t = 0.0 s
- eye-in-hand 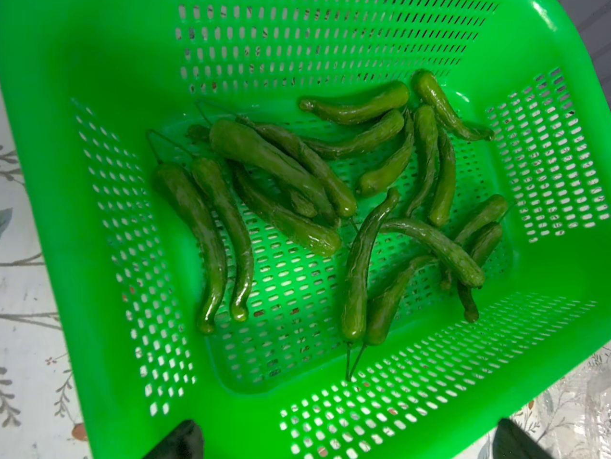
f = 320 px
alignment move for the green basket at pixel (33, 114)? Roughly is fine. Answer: Left: 4 inches; up: 3 inches
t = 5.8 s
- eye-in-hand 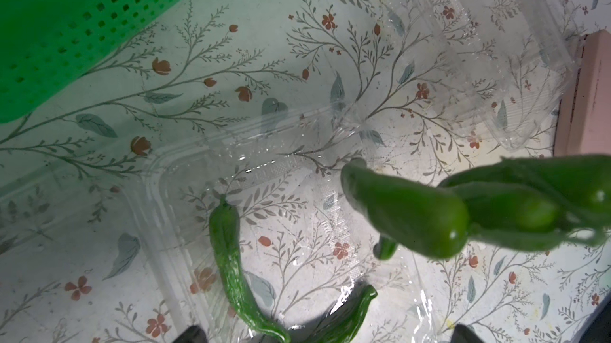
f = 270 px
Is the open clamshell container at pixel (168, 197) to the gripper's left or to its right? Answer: Left
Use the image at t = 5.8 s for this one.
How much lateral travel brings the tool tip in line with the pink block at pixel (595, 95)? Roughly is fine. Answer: Right: 12 inches
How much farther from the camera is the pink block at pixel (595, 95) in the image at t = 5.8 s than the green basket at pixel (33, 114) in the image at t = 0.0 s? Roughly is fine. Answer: 7 inches
